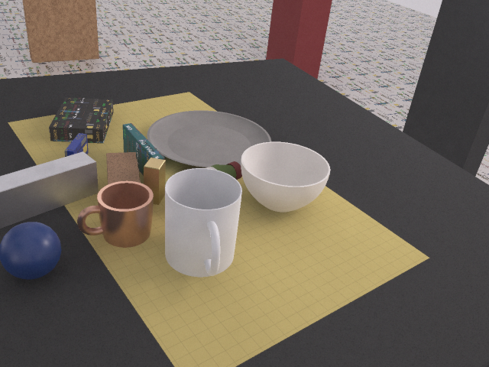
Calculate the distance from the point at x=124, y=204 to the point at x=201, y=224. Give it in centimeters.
16

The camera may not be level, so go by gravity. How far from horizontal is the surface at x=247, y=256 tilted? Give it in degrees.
0

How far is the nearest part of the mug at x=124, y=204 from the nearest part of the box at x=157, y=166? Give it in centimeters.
4

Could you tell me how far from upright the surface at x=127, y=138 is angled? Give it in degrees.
0

